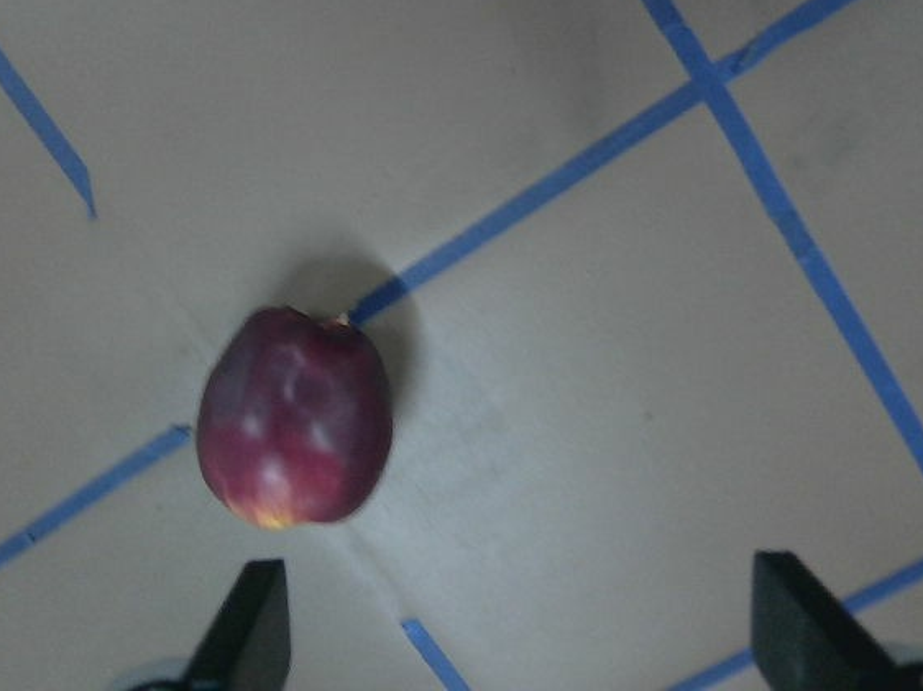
**Question:** How far am I from the apple, measured at the fingertips?
1) 0.146 m 2) 0.093 m
**Answer:** 1

